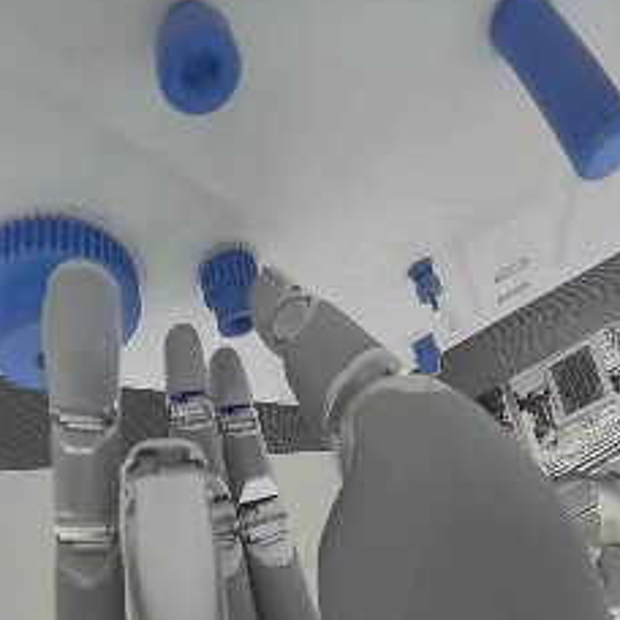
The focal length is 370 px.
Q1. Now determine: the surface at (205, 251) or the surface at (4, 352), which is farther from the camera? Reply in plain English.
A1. The surface at (205, 251), by depth.

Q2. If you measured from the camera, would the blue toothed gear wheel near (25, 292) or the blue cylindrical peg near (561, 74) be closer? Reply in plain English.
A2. That's the blue cylindrical peg.

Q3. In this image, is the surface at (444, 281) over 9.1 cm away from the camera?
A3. yes

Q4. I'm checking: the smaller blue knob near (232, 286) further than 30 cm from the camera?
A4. no

